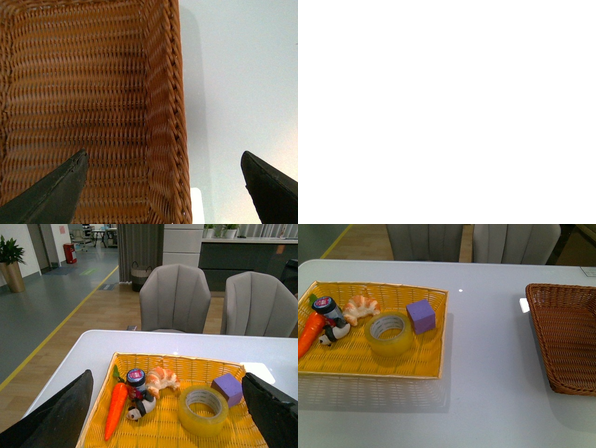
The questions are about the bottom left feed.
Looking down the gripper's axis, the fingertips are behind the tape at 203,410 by 9.2 in.
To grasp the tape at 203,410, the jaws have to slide right.
